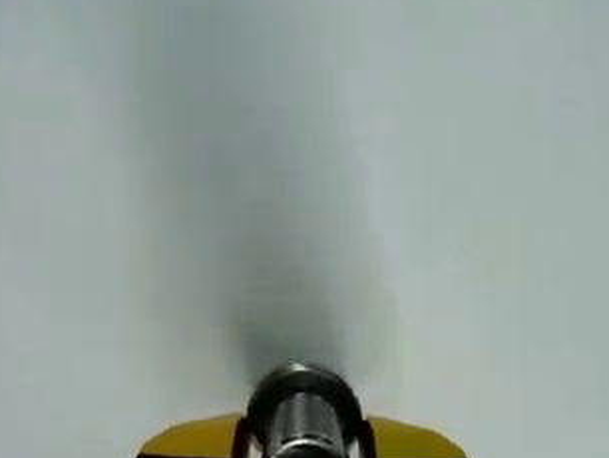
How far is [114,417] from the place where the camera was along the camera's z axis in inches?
5.48

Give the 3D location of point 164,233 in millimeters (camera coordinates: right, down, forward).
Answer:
(-53, 2, 154)

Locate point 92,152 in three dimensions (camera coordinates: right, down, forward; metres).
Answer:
(-0.090, -0.033, 0.162)

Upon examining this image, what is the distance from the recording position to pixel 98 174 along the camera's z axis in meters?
0.159

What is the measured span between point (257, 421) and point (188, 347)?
1.59 inches

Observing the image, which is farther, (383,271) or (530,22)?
(530,22)

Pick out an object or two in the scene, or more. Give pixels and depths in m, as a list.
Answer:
- large bolt (305, 435): 0.082 m

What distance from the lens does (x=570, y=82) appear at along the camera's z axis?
0.556 ft

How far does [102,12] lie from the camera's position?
178mm

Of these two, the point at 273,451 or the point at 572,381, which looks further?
the point at 572,381

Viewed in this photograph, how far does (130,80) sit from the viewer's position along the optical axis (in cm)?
16.9

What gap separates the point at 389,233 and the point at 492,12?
129 millimetres

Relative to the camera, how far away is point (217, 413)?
0.460 ft

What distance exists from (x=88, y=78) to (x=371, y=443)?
0.608 ft

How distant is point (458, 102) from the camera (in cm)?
16.6

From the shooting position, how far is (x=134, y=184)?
0.520 ft

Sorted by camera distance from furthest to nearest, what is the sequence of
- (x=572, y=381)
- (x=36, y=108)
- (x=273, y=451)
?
(x=36, y=108)
(x=572, y=381)
(x=273, y=451)

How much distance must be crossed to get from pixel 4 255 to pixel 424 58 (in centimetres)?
20.5
